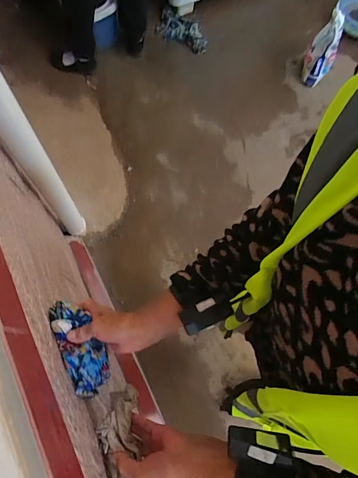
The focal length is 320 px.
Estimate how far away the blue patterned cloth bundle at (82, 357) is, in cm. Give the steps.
Endpoints: (56, 300), (94, 396)
True span ≈ 15.6 cm
Span in pixels = √((94 - 56)² + (396 - 300)²) = 103 px
Distance = focal length · true span / span in pixels = 320 · 15.6 / 103 = 48.5 cm
